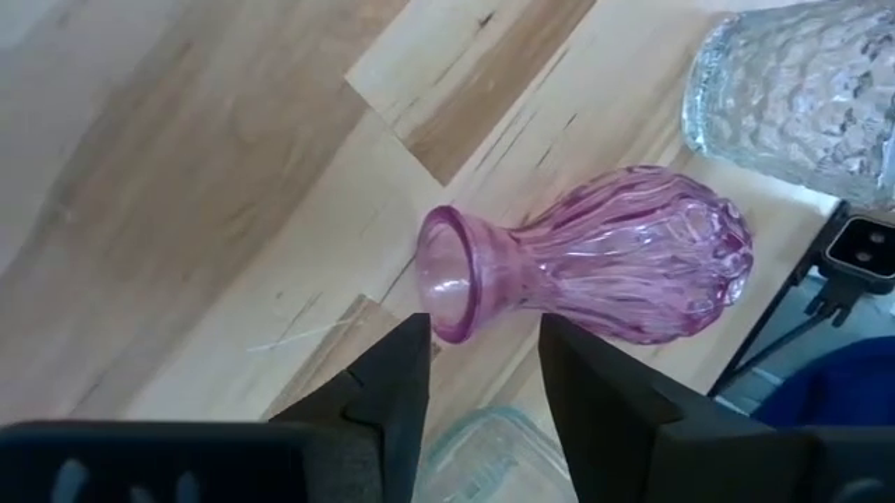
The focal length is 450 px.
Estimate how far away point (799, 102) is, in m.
0.152
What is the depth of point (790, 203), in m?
0.304
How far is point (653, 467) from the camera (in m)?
0.060
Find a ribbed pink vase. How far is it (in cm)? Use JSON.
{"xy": [629, 260], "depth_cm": 13.7}
